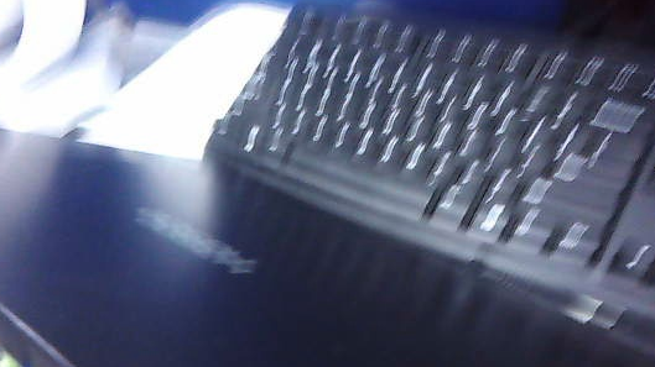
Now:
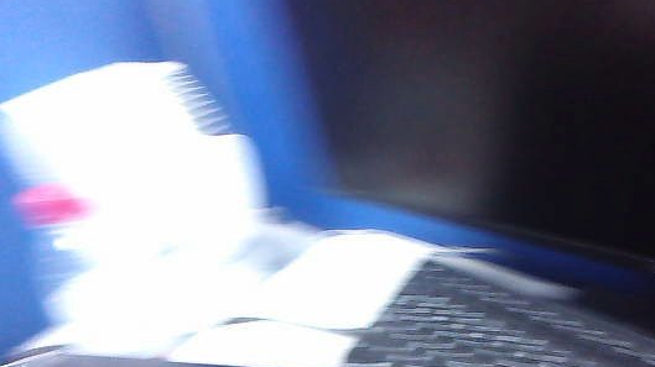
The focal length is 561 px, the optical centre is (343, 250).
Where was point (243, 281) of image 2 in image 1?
[81, 88]
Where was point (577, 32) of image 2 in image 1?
out of view
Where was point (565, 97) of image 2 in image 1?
out of view
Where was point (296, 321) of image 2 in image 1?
[151, 117]
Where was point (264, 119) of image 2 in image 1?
out of view
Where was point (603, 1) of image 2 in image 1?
out of view
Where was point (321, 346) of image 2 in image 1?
[184, 137]
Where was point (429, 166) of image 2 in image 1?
out of view
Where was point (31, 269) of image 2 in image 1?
out of view
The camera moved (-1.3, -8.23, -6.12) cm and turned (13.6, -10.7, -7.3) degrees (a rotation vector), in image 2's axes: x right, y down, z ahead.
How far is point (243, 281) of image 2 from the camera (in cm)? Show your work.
Match in image 1: (81, 88)
Lens distortion: small
Corrected for the turn = (81, 88) rotated by (-13.6, 10.7, 7.3) degrees = (220, 209)
Disparity in y = 209 - 281 = -72 px
Pixels from centre = 209 - 250 = -41 px
Depth = (focal length * move down - pixels from centre * move ahead) / disparity = (561 * (-8.23) - (-41) * (-6.12)) / (-72) = (-4617.03 - 250.92) / (-72) = -4867.95 / (-72) = 67.6 cm
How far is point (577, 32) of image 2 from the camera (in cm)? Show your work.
Match in image 1: out of view, so can't triangulate
Depth: about 30.3 cm
